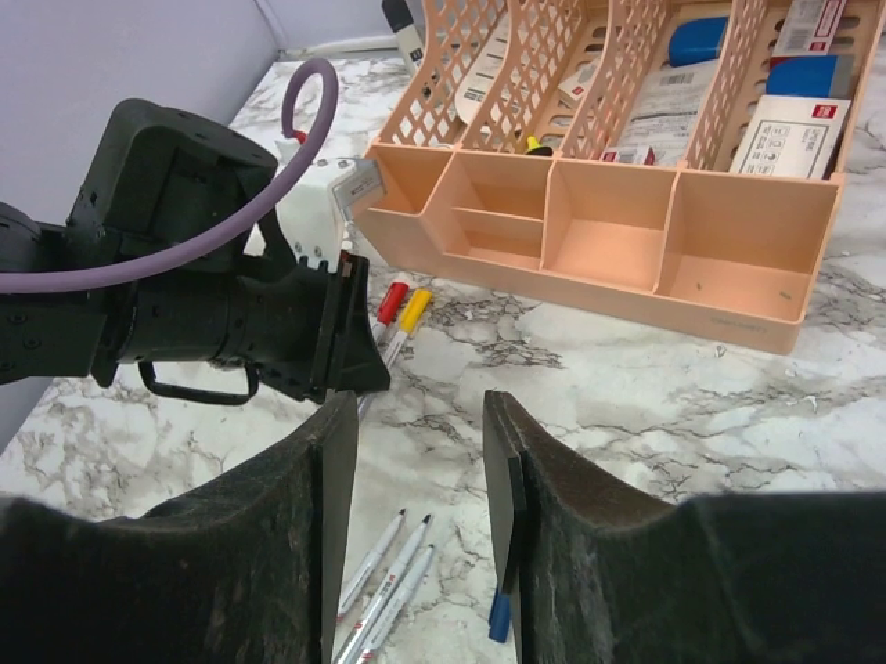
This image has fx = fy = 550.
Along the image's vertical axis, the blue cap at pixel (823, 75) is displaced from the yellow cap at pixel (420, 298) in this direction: up.
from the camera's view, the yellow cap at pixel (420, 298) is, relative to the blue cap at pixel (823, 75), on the left.
